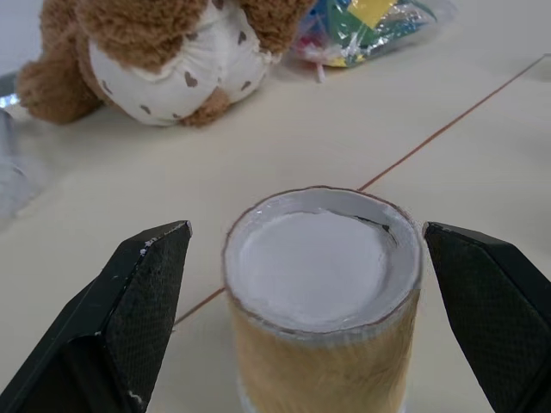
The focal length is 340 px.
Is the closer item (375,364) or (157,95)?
(375,364)

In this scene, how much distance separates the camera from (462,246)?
0.080 metres

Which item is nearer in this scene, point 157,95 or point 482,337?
point 482,337

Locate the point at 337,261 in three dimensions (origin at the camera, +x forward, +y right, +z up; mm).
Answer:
(89, 16, -14)

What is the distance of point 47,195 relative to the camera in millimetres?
252

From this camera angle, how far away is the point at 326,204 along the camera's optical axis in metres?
0.102

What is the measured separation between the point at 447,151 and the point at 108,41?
239 mm

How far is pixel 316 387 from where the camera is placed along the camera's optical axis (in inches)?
3.24

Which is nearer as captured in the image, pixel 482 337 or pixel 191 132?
pixel 482 337

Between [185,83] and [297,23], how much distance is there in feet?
0.336

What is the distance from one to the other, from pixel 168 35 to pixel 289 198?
0.575 feet

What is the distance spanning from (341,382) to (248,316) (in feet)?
0.093

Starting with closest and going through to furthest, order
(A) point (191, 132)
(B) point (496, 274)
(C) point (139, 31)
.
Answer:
(B) point (496, 274) < (C) point (139, 31) < (A) point (191, 132)

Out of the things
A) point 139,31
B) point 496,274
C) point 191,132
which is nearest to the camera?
point 496,274

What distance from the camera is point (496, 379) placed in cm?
6.8

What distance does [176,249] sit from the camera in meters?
0.089

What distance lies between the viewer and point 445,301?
8.8cm

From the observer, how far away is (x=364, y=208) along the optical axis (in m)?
0.099

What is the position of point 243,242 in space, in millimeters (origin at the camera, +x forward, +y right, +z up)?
(96, -9, -10)

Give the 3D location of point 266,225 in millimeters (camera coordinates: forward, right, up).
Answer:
(100, -2, -5)

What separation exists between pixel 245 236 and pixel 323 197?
26 mm

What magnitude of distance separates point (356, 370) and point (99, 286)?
0.060 meters

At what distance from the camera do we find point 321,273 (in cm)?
8.7
